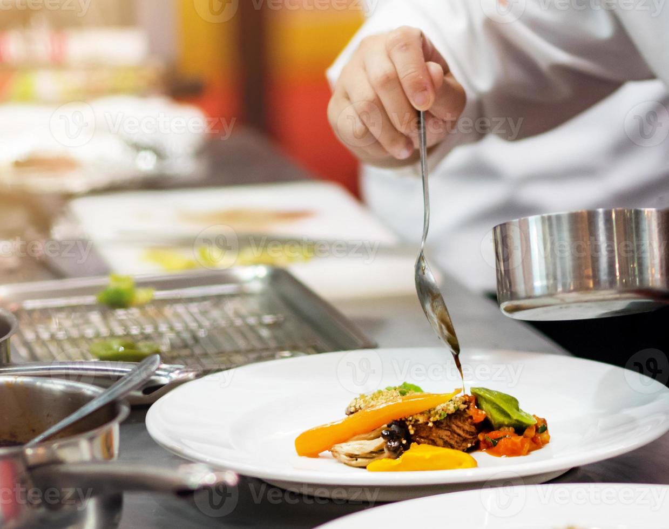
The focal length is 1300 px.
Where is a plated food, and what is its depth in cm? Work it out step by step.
Position in the image: (425, 430)
Edges: (295, 440), (546, 424)
Size in pixels = sqrt((546 - 295)^2 + (440 - 424)^2) = 252 px
Physical size ≈ 13.7 cm
Distance = focal length * physical size / size in pixels = 1300 * 13.7 / 252 = 70.7 cm
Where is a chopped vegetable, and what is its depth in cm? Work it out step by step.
Position in the image: (366, 422)
Edges: (295, 447), (459, 390)
Size in pixels = sqrt((459 - 295)^2 + (447 - 390)^2) = 174 px
Physical size ≈ 9.6 cm
Distance = focal length * physical size / size in pixels = 1300 * 9.6 / 174 = 71.7 cm
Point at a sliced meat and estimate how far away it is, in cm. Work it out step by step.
Position in the image: (447, 432)
Edges: (411, 433), (478, 430)
Size in pixels = sqrt((478 - 411)^2 + (433 - 430)^2) = 67 px
Physical size ≈ 3.6 cm
Distance = focal length * physical size / size in pixels = 1300 * 3.6 / 67 = 69.9 cm
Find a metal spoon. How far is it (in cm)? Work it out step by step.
Position in the image: (425, 274)
Edges: (421, 112), (461, 372)
Size in pixels = sqrt((461 - 421)^2 + (372 - 112)^2) = 263 px
Physical size ≈ 17.1 cm
Distance = focal length * physical size / size in pixels = 1300 * 17.1 / 263 = 84.5 cm
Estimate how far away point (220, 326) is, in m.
0.948
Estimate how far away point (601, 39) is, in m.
1.101
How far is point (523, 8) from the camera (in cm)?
110.0
